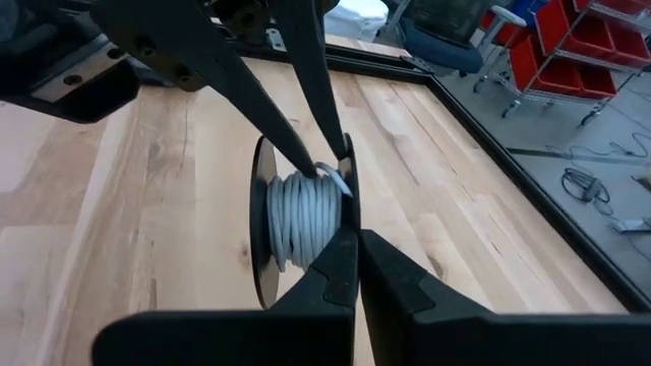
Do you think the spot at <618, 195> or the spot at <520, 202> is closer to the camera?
Should be the spot at <520, 202>.
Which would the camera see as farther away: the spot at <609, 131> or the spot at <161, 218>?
The spot at <609, 131> is the more distant one.
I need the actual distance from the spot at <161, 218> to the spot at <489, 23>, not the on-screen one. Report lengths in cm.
It comes to 280.7 cm.
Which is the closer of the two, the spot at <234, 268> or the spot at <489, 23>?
That would be the spot at <234, 268>.
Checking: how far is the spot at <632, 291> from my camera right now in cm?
That's 37.4 cm.
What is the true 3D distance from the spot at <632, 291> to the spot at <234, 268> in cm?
I get 44.0 cm.
